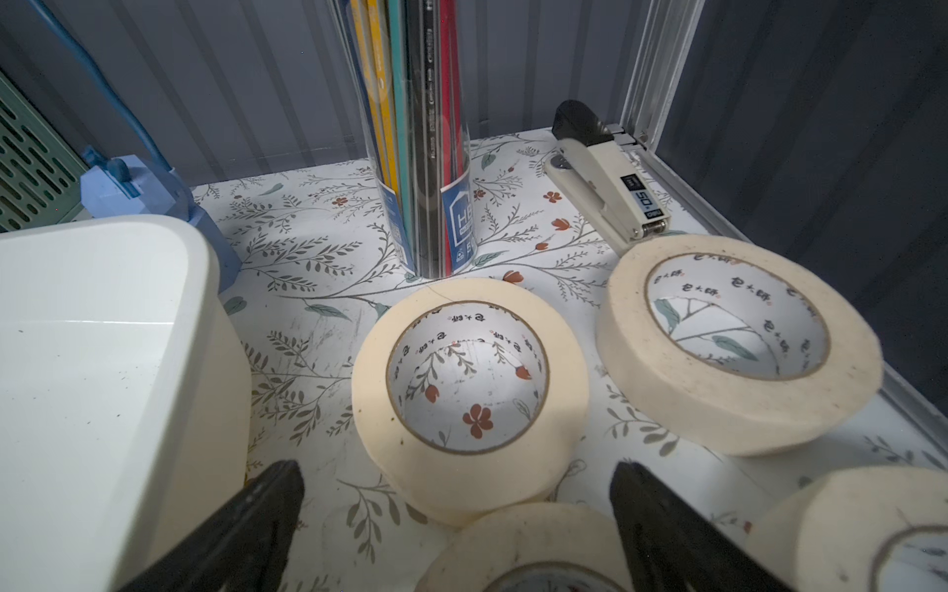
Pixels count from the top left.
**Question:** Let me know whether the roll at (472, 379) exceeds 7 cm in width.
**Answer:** Yep.

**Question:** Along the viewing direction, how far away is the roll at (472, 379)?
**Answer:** Approx. 0.204 m.

